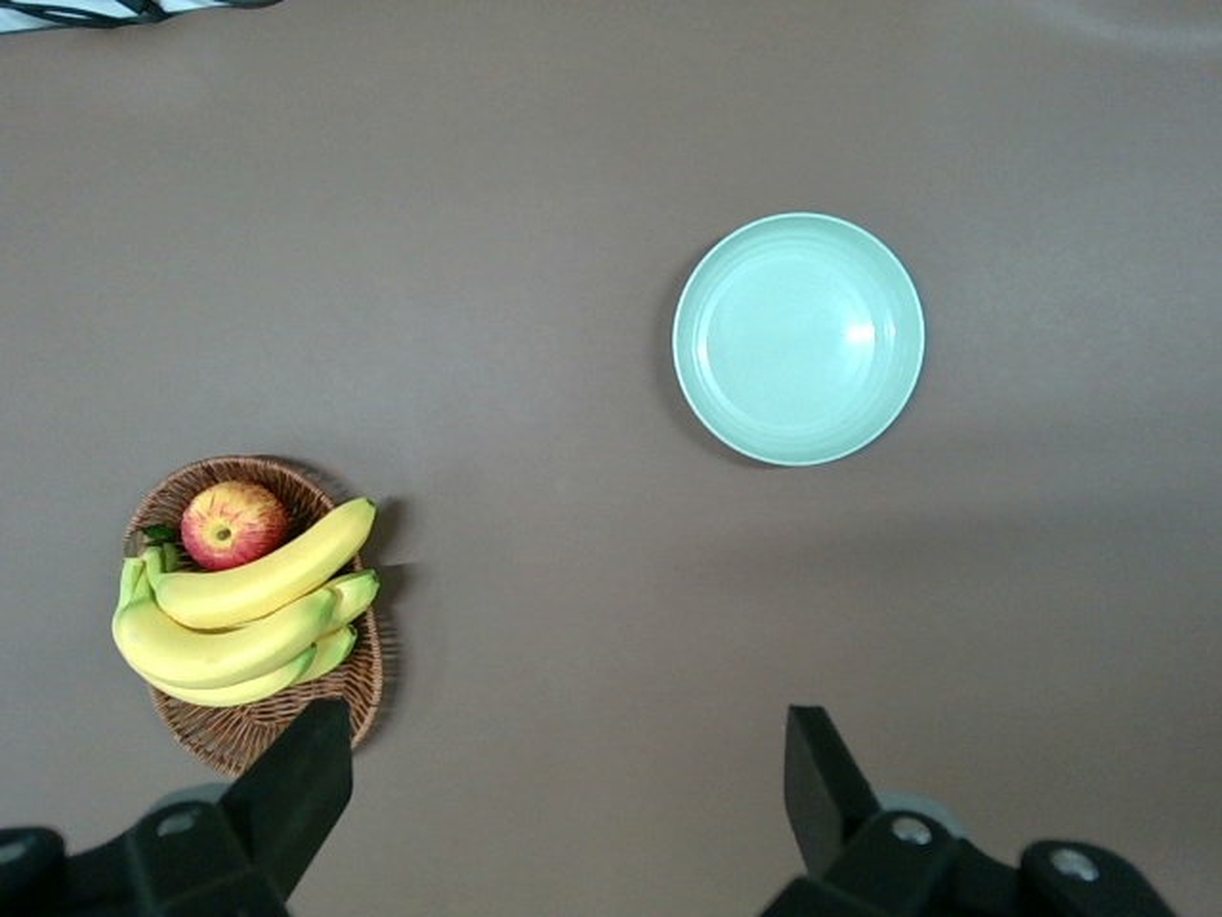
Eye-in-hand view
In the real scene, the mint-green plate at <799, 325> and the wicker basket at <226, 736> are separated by 59.8 cm, point to point.
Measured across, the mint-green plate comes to 19.8 cm.
